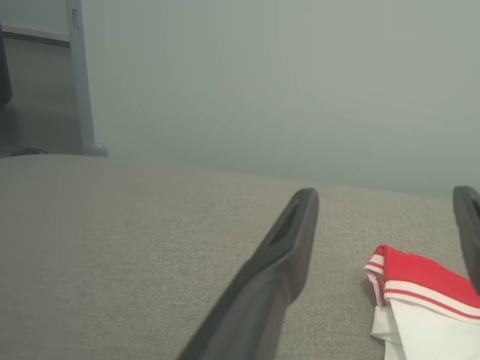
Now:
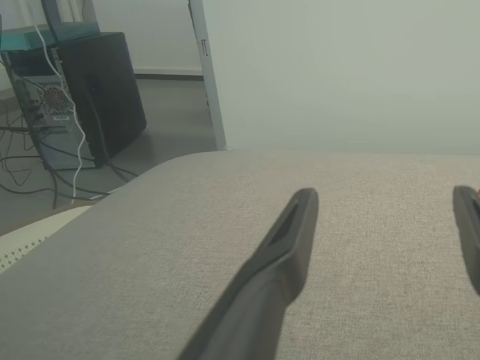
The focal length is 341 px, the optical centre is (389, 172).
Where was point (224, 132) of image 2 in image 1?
[93, 123]
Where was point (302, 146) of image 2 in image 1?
[191, 153]
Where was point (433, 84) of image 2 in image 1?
[350, 103]
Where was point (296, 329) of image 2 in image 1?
out of view
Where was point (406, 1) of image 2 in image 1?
[329, 9]
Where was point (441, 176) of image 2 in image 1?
[342, 219]
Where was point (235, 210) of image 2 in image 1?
[40, 258]
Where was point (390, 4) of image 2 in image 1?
[310, 8]
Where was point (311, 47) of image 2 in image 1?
[212, 40]
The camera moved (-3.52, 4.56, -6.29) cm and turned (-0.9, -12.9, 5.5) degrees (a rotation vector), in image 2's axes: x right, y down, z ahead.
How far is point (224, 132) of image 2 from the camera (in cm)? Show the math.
In image 1: (93, 123)
Lens distortion: too large to triangulate
Depth by eye ≈ 87.1 cm
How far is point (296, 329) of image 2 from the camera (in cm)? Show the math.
In image 1: out of view, so can't triangulate
Depth by eye ≈ 25.0 cm
